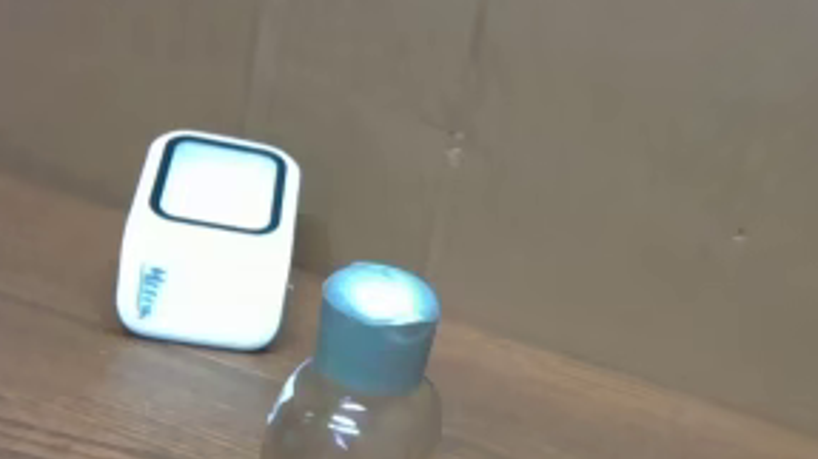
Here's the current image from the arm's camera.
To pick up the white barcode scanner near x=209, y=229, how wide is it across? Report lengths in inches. 3.4 in
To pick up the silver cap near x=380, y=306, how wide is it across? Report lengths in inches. 1.1 in
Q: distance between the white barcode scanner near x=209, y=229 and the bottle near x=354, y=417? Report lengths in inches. 12.3 in
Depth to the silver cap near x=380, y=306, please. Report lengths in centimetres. 23.4 cm
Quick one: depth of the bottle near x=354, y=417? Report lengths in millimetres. 239 mm
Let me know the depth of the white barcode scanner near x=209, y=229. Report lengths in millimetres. 511 mm
